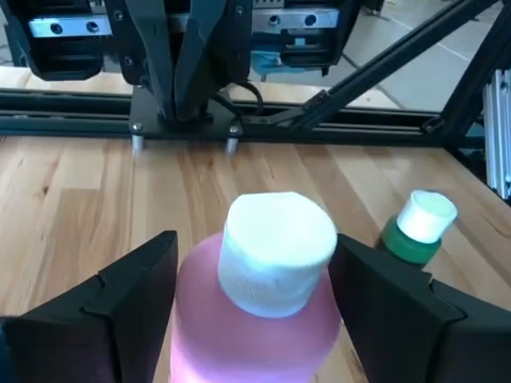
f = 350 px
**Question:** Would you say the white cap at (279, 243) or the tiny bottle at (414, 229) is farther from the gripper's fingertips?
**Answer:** the tiny bottle

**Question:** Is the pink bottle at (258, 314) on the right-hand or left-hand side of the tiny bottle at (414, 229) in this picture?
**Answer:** left

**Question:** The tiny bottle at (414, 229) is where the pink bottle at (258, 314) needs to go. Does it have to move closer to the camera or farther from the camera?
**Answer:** farther

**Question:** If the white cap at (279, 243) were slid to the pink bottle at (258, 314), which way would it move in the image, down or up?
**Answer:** down

